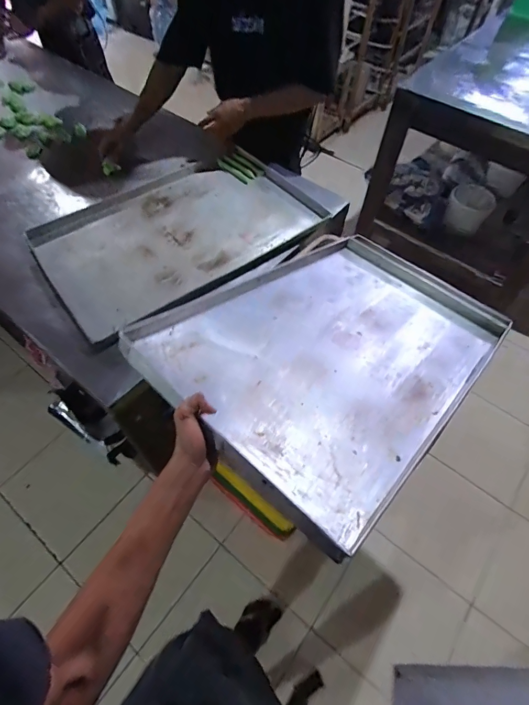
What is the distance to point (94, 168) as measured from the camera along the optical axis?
1.209 m

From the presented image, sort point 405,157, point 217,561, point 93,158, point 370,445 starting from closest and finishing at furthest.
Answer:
1. point 370,445
2. point 93,158
3. point 217,561
4. point 405,157

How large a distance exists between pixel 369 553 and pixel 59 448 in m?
1.238

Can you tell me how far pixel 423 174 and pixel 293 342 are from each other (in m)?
1.646

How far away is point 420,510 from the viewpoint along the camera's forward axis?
4.497ft

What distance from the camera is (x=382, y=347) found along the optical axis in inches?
29.59

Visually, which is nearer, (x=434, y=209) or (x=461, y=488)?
(x=461, y=488)

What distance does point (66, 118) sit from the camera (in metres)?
1.293

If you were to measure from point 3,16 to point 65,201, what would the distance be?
1089 mm

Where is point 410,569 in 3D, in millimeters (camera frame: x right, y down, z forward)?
(510, 756, 1326)

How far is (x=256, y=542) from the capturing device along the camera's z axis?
4.487 ft

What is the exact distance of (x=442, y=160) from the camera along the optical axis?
2043mm

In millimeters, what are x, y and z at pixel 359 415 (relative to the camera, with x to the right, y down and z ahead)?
(149, 99, 598)

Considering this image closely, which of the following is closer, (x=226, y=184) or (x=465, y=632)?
(x=226, y=184)

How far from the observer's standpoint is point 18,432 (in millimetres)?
1486

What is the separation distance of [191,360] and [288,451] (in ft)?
0.689

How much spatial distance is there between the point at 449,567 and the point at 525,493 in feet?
1.570

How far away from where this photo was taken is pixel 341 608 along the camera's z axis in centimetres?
128.0

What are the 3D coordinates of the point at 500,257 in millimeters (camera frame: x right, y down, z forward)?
(1115, -446, 1795)

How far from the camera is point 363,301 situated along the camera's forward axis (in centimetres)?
86.7

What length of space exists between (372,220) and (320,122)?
1004 mm

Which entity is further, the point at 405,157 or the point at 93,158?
the point at 405,157

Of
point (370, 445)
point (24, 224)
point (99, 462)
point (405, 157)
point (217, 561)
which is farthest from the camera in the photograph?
point (405, 157)
